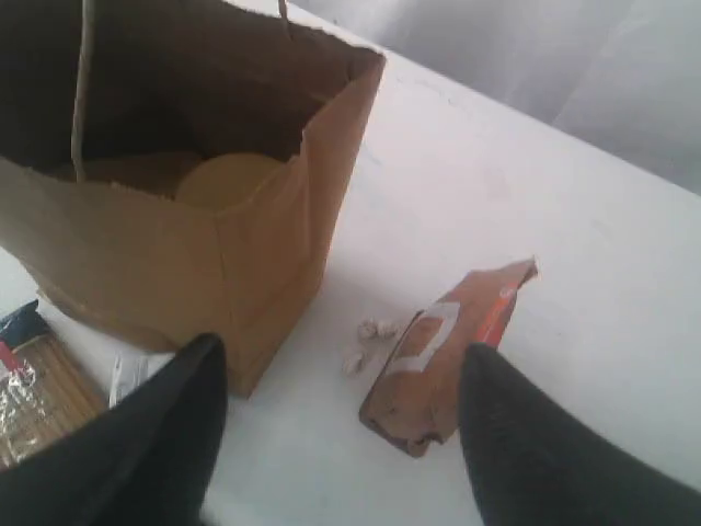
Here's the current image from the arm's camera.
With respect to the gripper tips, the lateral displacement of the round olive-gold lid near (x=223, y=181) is 8.3 cm left.
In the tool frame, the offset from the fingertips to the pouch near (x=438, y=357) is 6.3 cm right, 13.0 cm down and 21.1 cm forward.
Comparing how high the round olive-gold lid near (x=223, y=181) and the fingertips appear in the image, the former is higher.
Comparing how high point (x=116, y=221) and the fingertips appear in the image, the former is higher.
